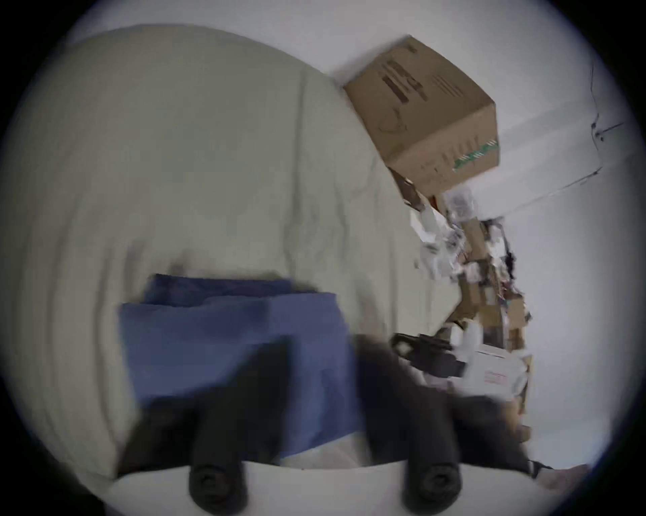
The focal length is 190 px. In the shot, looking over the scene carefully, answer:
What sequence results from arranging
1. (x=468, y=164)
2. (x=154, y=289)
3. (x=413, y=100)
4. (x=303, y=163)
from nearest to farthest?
(x=154, y=289), (x=303, y=163), (x=413, y=100), (x=468, y=164)

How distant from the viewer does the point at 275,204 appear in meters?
0.249

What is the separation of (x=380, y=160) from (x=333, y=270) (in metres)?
0.550

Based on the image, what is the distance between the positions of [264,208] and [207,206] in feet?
0.246

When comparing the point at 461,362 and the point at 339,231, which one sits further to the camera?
the point at 339,231

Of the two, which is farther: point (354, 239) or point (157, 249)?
point (354, 239)

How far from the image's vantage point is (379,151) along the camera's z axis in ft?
2.143

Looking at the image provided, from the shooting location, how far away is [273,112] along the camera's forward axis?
303 mm

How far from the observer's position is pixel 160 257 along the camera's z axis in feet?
0.455

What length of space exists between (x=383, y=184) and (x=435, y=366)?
0.507 metres

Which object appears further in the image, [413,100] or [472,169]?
[472,169]

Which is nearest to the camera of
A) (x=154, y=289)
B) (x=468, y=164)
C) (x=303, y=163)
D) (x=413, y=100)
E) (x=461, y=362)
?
(x=154, y=289)

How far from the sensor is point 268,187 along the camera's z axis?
24.8 centimetres

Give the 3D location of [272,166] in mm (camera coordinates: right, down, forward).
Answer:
(-78, -142, 264)

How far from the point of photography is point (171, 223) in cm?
15.3

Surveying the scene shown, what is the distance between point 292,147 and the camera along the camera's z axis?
308mm

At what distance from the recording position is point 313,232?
0.281 metres

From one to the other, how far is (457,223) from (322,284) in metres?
1.216

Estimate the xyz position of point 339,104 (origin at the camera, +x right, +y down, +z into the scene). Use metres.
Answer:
(0.065, -0.598, 0.582)

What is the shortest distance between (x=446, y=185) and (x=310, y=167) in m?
0.856

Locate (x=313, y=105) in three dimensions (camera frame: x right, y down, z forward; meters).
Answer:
(-0.027, -0.438, 0.430)

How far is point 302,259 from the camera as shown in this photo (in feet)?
0.829

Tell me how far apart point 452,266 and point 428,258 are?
0.473ft
